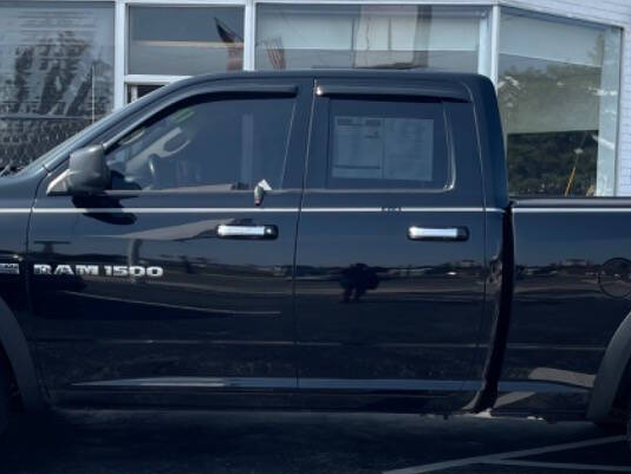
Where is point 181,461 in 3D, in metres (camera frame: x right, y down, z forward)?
(-0.70, 1.17, 6.03)

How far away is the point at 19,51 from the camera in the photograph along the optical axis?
32.6 ft

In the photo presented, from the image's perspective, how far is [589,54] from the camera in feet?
33.7

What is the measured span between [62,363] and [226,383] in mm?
756

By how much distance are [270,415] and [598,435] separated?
2.03 metres

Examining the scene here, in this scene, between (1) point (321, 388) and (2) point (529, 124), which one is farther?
(2) point (529, 124)

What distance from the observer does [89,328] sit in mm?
5272

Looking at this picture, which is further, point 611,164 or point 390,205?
point 611,164

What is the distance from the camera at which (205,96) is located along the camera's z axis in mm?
5485

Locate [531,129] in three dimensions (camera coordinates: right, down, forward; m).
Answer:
(1.87, -0.93, 9.95)

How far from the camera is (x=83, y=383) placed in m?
5.31

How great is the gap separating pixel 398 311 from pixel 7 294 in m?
1.77

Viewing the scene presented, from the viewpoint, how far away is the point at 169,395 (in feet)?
17.4

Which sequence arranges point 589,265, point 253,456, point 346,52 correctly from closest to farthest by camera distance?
point 589,265
point 253,456
point 346,52

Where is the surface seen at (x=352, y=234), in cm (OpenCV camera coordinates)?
(17, -1, 523)

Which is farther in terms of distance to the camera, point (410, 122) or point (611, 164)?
point (611, 164)

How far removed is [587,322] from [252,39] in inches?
208

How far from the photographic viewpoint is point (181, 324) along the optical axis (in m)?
5.24

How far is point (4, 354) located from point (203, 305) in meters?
0.97

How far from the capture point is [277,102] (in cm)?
550

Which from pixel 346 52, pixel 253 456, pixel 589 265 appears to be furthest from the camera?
pixel 346 52

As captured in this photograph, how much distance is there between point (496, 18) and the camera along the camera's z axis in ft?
31.0

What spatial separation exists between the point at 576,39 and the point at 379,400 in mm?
5870
